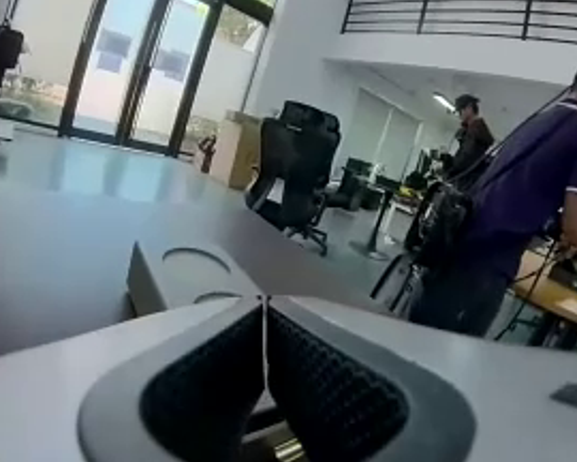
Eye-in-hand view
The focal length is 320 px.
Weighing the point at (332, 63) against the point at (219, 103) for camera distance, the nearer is the point at (219, 103).
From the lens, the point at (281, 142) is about 2.0m away.
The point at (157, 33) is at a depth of 3.6m.
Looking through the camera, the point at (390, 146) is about 7.8m away.
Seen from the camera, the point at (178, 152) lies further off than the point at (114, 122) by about 0.8m.
